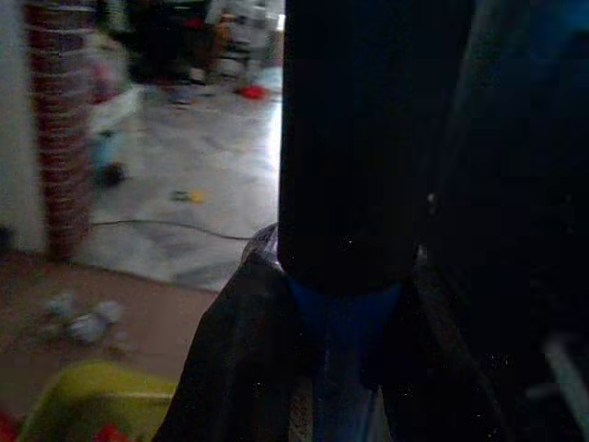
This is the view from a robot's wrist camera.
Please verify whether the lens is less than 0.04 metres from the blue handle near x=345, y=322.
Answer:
no
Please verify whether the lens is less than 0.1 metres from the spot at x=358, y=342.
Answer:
yes
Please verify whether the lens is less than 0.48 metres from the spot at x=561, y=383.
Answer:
no
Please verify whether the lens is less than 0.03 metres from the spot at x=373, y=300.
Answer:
no
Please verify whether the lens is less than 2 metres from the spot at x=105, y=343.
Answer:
yes
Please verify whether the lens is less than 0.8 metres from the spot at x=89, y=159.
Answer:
no
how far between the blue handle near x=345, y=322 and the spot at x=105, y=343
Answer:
Around 1.030 metres.
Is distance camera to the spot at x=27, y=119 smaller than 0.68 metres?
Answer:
no
